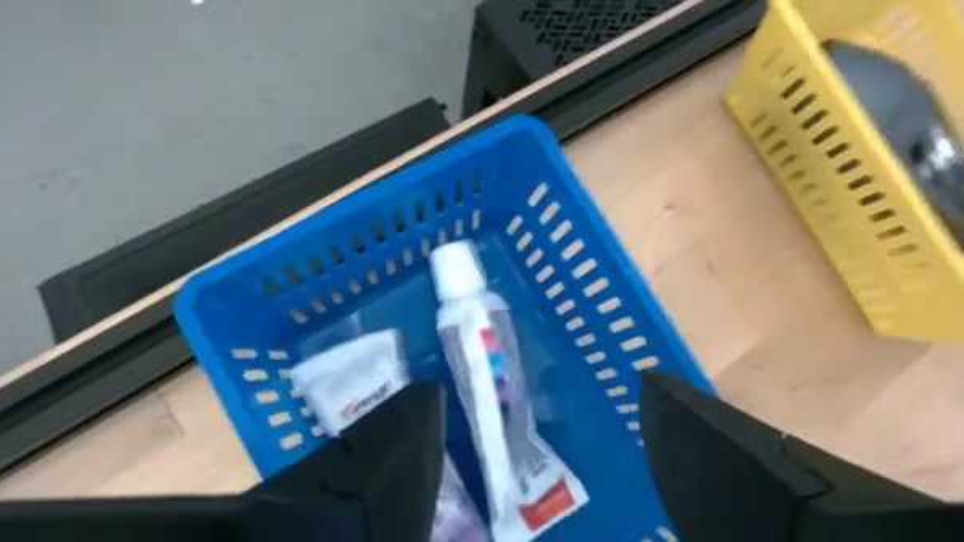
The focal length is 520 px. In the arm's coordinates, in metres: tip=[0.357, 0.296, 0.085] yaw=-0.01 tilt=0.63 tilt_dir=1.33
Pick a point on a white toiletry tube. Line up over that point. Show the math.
White toiletry tube: pixel (487, 387)
Going straight down, the gripper lands at: (493, 403)
Error right in the image ≈ -0.002 m
Error up in the image ≈ 0.005 m
Image right, in the arm's axes = (cos(yaw), sin(yaw)) = (cos(-0.01), sin(-0.01)) = (1.000, -0.010)
Image up, in the arm's axes = (-sin(yaw), cos(yaw)) = (0.010, 1.000)
Move = error right × image right + error up × image up = -0.002 × (1.000, -0.010) + 0.005 × (0.010, 1.000) = (-0.002, 0.005) m
New position = tip + move = (0.357, 0.296) + (-0.002, 0.005) = (0.355, 0.301) m
Length of the move = √((-0.002)² + 0.005²) = 0.005 m
Lined up before the move (within 0.02 m)? 0.005 < 0.02, so yes
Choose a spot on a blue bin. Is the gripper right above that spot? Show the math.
Blue bin: pixel (294, 323)
Going straight down, the gripper lands at: (493, 403)
Error right in the image ≈ -0.065 m
Error up in the image ≈ 0.025 m
Image right, in the arm's axes = (cos(yaw), sin(yaw)) = (cos(-0.01), sin(-0.01)) = (1.000, -0.010)
Image up, in the arm's axes = (-sin(yaw), cos(yaw)) = (0.010, 1.000)
Move = error right × image right + error up × image up = -0.065 × (1.000, -0.010) + 0.025 × (0.010, 1.000) = (-0.065, 0.026) m
New position = tip + move = (0.357, 0.296) + (-0.065, 0.026) = (0.292, 0.322) m
Length of the move = √((-0.065)² + 0.026²) = 0.070 m
Lined up (within 0.02 m)? 0.070 ≥ 0.02, so no
